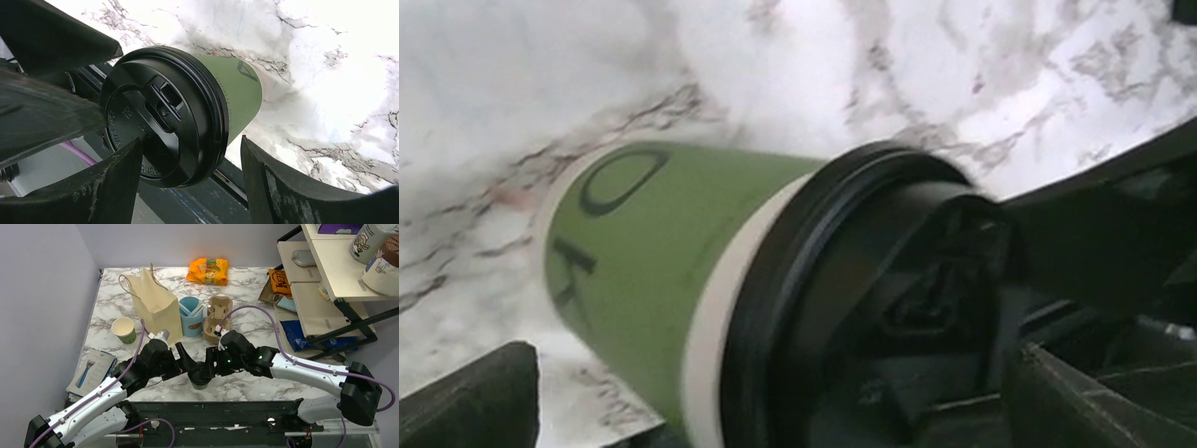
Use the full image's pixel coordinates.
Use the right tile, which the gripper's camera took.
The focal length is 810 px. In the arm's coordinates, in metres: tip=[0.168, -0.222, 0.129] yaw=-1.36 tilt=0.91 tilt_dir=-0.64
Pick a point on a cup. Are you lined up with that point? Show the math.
Cup: at (679, 295)
Spot straight below the gripper: (736, 345)
Offset right in the picture ≈ 0.002 m
Offset up in the picture ≈ 0.005 m
Picture right, in the arm's axes = (cos(yaw), sin(yaw)) = (cos(-1.36), sin(-1.36)) = (0.209, -0.978)
Picture up, in the arm's axes = (-sin(yaw), cos(yaw)) = (0.978, 0.209)
Move = offset right × picture right + offset up × picture up = 0.002 × (0.209, -0.978) + 0.005 × (0.978, 0.209) = (0.005, -0.001) m
Target = tip + move = (0.168, -0.222) + (0.005, -0.001) = (0.173, -0.223) m
Length of the move = √(0.005² + (-0.001)²) = 0.005 m
Lined up (within 0.02 m)? 0.005 < 0.02, so yes
